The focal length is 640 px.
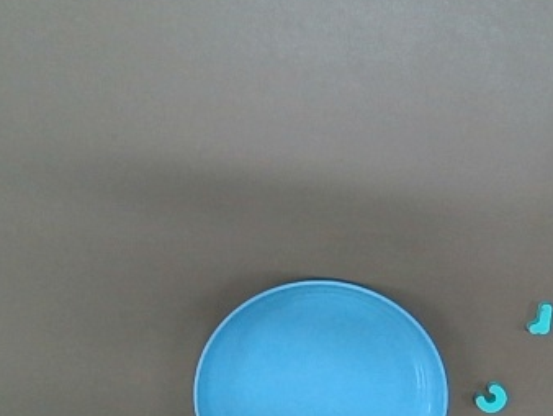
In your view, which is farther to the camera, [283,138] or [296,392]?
[296,392]

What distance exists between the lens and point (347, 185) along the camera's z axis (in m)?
0.477

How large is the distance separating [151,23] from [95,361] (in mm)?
267

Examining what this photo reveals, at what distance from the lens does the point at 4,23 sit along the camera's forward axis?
48.0cm

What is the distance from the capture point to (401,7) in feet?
1.475

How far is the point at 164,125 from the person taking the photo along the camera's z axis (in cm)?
48.3

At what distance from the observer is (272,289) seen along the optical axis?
0.467 m

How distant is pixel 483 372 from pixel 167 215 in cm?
27.9

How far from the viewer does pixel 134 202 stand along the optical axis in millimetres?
495

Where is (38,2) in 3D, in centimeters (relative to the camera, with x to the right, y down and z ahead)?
(-16.7, -14.5, 47.5)

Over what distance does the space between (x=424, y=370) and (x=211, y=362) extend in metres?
0.167

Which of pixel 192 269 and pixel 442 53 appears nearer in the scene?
pixel 442 53

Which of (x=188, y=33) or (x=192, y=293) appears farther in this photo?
(x=192, y=293)

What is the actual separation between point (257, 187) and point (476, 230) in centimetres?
17.0

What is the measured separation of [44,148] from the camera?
49.5cm

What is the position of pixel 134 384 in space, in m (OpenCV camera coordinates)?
(-0.115, 0.144, 0.524)

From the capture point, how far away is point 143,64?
47.6cm

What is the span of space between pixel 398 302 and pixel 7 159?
12.46 inches

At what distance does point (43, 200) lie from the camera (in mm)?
502

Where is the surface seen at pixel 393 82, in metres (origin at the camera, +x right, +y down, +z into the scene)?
(0.085, -0.090, 0.459)

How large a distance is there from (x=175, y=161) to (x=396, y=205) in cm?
16.9
